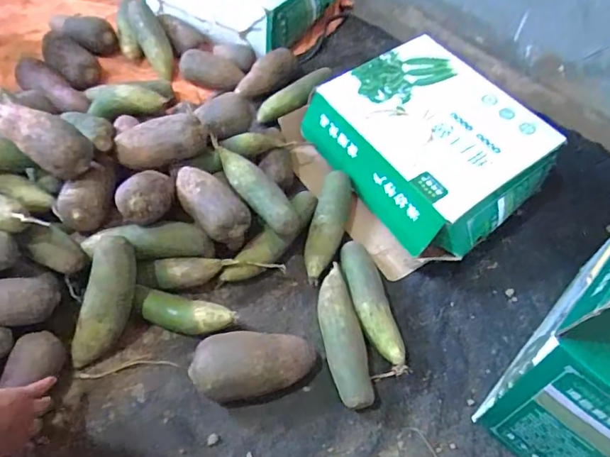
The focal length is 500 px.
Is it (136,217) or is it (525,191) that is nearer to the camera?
(136,217)

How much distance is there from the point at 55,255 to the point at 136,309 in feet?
0.440

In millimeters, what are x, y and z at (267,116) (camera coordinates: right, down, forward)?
(-72, -216, 962)

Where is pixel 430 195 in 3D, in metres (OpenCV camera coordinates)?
(0.193, -0.051, 0.768)

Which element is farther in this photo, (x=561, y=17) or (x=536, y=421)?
(x=561, y=17)

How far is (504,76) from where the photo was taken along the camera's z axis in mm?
1081

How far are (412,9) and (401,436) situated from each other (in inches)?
37.60

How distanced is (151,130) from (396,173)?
39.2cm

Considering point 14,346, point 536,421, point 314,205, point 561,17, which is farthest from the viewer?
point 561,17

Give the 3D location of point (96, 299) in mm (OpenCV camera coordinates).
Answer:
(-276, 93, 661)

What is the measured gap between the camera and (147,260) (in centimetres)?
74.8

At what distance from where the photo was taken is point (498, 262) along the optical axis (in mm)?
825

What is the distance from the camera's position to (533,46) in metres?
1.029

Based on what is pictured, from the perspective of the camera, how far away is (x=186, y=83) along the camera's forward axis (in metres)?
1.027

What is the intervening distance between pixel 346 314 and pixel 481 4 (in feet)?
2.541

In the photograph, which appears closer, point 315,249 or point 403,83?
point 315,249

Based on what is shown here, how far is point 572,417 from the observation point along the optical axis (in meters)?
0.523

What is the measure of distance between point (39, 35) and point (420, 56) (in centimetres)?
79.4

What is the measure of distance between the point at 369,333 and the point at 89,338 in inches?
15.32

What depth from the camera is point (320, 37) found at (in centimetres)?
113.2

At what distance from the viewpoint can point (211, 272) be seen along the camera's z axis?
2.494ft

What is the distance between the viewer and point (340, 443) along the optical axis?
666 millimetres

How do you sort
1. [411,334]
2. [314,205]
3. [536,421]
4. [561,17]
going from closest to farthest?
1. [536,421]
2. [411,334]
3. [314,205]
4. [561,17]
